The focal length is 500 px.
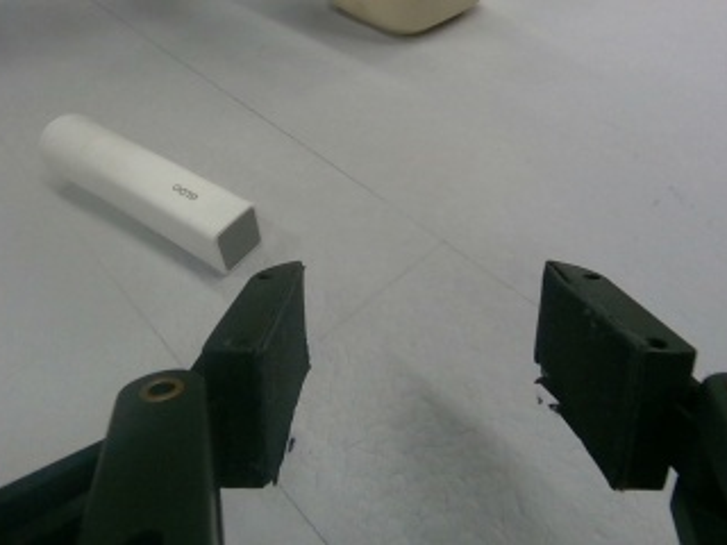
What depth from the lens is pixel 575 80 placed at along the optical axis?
9.57 inches

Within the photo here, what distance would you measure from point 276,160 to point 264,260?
54mm

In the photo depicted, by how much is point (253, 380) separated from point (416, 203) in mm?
131

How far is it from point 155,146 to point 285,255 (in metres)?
0.087

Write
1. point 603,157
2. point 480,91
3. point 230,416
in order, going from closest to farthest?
point 230,416
point 603,157
point 480,91

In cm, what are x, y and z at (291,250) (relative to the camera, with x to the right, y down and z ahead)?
(-2.5, -0.8, 17.4)

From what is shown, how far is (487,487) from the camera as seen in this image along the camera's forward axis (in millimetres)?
123

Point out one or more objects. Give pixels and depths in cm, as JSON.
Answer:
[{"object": "desk", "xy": [637, 137], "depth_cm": 21.4}, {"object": "white rectangular stick", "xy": [146, 189], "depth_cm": 16.4}]

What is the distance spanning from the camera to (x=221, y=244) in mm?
156

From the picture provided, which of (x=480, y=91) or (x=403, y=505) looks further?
(x=480, y=91)

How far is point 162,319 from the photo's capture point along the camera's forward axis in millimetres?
157

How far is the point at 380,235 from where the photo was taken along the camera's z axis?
0.178 metres

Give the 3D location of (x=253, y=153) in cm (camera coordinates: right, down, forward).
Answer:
(-4.6, -5.0, 20.8)

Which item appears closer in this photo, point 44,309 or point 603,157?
point 44,309

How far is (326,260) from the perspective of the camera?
171 millimetres

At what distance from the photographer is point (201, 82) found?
0.800ft

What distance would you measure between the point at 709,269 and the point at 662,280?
2.0 cm

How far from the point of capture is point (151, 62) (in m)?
0.257
